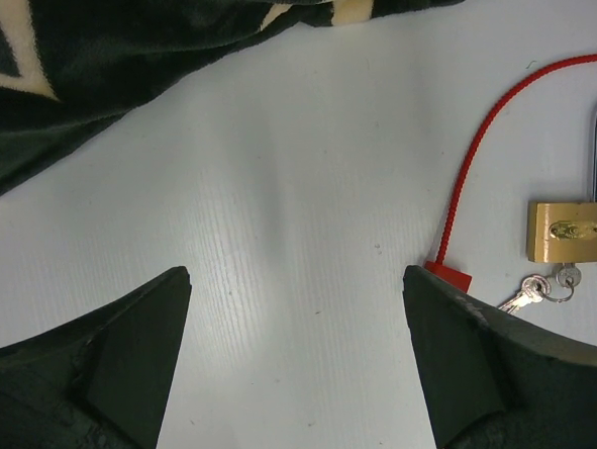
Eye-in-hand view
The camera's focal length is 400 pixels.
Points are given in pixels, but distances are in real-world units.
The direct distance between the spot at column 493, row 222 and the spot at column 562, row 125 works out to 3.5 inches.
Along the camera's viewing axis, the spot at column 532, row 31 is 11.3 inches out.
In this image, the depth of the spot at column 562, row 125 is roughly 11.5 inches.
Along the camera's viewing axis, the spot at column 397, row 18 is 11.2 inches out.
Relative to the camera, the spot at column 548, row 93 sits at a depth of 11.5 inches.
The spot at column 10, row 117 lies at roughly 7.3 inches from the camera.
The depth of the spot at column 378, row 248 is 11.8 inches.
